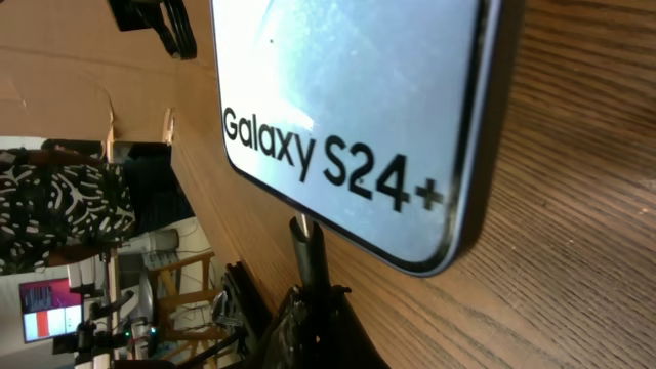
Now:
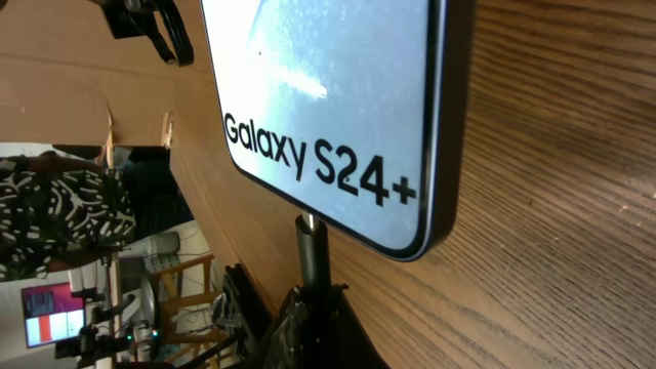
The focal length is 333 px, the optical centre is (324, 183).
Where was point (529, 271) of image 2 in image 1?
[542, 274]
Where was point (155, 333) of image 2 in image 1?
[153, 330]
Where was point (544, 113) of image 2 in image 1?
[561, 113]
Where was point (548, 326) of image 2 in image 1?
[561, 331]
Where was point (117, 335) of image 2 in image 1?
[115, 332]
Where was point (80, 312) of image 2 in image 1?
[78, 307]
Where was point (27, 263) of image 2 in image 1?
[25, 258]
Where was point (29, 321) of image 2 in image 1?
[27, 316]
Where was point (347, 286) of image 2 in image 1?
[349, 288]
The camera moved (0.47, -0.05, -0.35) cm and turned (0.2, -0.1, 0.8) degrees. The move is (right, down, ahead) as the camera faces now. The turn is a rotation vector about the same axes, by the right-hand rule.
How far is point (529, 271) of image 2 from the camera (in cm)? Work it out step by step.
In image 1: (542, 274)
Lens distortion: small
With the camera's turn undone = (542, 274) rotated by (-0.2, 0.1, -0.8) degrees = (544, 272)
Parallax in x = 544 - 529 = 15 px
Pixels from centre = 544 - 324 = 220 px
Depth = (focal length * move right - pixels from centre * move ahead) / parallax = (333 * 0.47 - 220 * (-0.35)) / 15 = (156.51 - (-77)) / 15 = 233.51 / 15 = 15.6 cm
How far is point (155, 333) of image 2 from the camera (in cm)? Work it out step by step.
In image 1: (153, 330)
Lens distortion: small
With the camera's turn undone = (153, 330) rotated by (-0.2, 0.1, -0.8) degrees = (156, 334)
Parallax in x = 156 - 155 = 1 px, too small to triangulate
Depth by eye ≈ 160.7 cm
